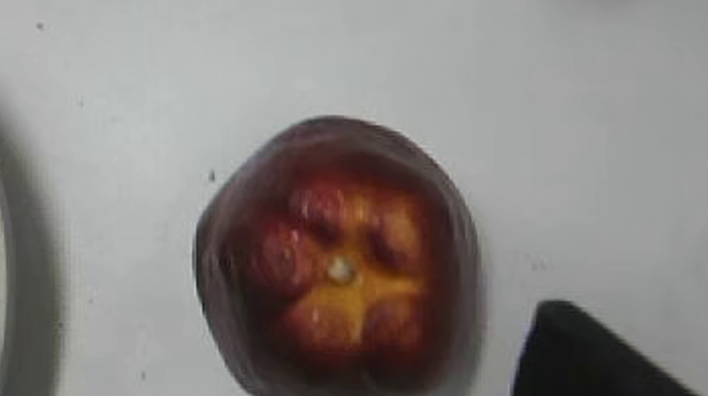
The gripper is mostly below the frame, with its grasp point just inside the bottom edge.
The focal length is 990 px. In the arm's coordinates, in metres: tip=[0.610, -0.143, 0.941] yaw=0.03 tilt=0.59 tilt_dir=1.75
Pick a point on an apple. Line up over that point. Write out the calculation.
Apple: pixel (342, 263)
Where the gripper would land: (275, 371)
Error right in the image ≈ 0.014 m
Error up in the image ≈ 0.021 m
Image right, in the arm's axes = (cos(yaw), sin(yaw)) = (cos(0.03), sin(0.03)) = (1.000, 0.030)
Image up, in the arm's axes = (-sin(yaw), cos(yaw)) = (-0.030, 1.000)
Move = error right * image right + error up * image up = 0.014 * (1.000, 0.030) + 0.021 * (-0.030, 1.000) = (0.013, 0.021) m
Goal = tip + move = (0.610, -0.143) + (0.013, 0.021) = (0.623, -0.122) m
Length of the move = sqrt(0.013^2 + 0.021^2) = 0.025 m
Lined up already (within 0.02 m)? 0.025 >= 0.02, so no
